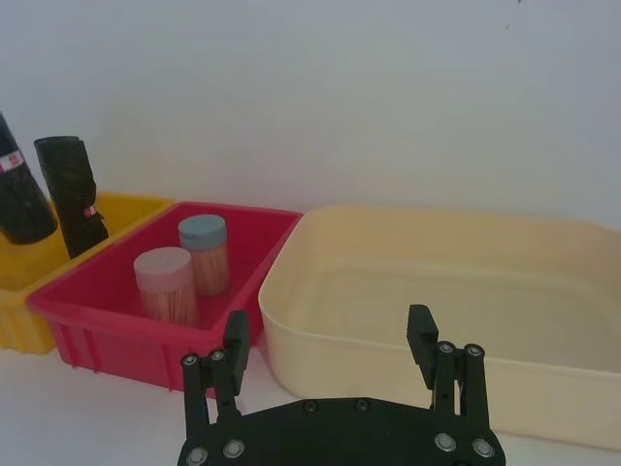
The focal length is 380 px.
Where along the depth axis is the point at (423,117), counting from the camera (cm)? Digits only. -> 46.5
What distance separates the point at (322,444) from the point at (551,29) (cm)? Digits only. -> 48.1
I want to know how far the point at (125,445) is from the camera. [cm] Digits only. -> 27.2
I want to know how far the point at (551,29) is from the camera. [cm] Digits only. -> 40.5
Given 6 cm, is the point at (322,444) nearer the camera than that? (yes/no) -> no
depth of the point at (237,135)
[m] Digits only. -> 0.524
